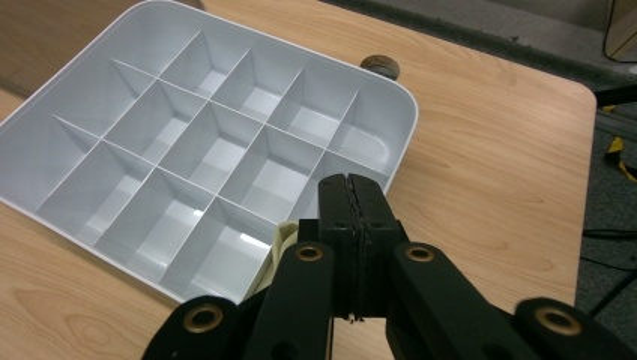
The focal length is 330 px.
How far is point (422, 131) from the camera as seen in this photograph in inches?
14.29

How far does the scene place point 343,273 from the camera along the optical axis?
7.8 centimetres

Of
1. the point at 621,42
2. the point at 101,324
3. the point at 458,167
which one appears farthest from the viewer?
the point at 621,42

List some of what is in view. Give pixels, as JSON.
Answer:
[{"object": "squat disc", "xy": [380, 66]}]

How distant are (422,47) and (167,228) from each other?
370mm

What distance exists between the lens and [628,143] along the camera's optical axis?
1152 mm

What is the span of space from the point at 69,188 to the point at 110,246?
0.216 feet

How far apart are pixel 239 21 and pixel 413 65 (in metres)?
0.237

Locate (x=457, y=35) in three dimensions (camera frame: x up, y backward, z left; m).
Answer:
(0.597, -1.338, -0.575)

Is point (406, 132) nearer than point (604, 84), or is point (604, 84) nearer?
point (406, 132)

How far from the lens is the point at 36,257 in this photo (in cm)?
29.9

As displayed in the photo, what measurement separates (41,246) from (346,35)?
409mm

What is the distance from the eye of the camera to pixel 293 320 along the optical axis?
0.052 metres

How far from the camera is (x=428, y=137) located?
0.360 meters

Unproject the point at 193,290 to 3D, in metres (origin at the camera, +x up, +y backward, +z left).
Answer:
(-0.096, -0.281, 0.108)

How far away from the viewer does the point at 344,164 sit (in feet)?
0.962

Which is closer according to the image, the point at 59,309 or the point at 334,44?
the point at 59,309

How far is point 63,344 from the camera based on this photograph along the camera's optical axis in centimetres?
26.8
